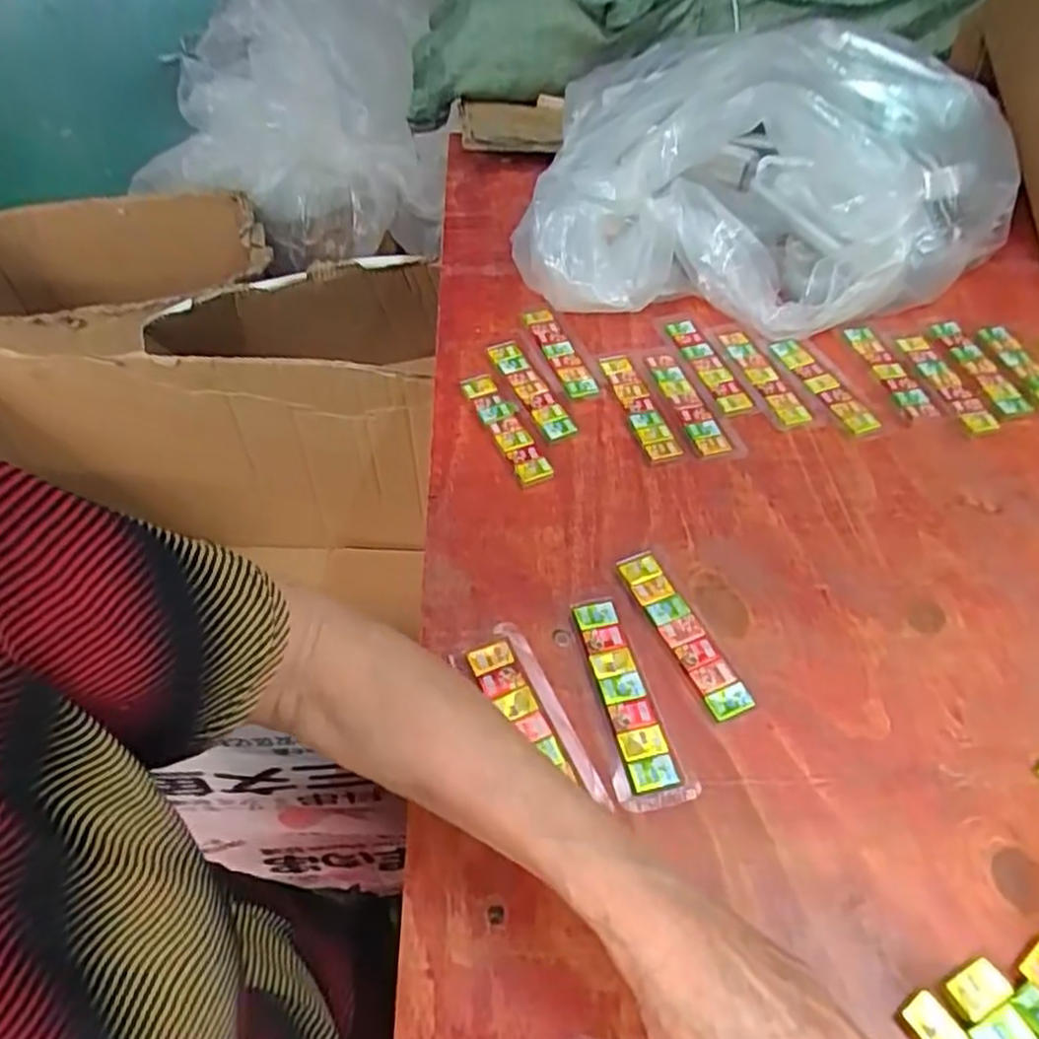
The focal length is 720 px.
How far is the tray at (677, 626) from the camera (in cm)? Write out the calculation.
Edges: (633, 555), (738, 715)
Real span ≈ 11.9 cm
Span in the image = √((738 − 633)² + (715 − 555)²) = 191 px
Depth = focal length × real span / span in the image = 720 × 11.9 / 191 = 44.9 cm
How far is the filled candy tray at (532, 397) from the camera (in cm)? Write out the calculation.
Edges: (498, 343), (565, 438)
Real span ≈ 9.5 cm
Span in the image = √((565 − 498)² + (438 − 343)²) = 116 px
Depth = focal length × real span / span in the image = 720 × 9.5 / 116 = 59.0 cm
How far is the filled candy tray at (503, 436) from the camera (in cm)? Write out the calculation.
Edges: (474, 377), (540, 482)
Real span ≈ 9.7 cm
Span in the image = √((540 − 474)² + (482 − 377)²) = 124 px
Depth = focal length × real span / span in the image = 720 × 9.7 / 124 = 56.3 cm
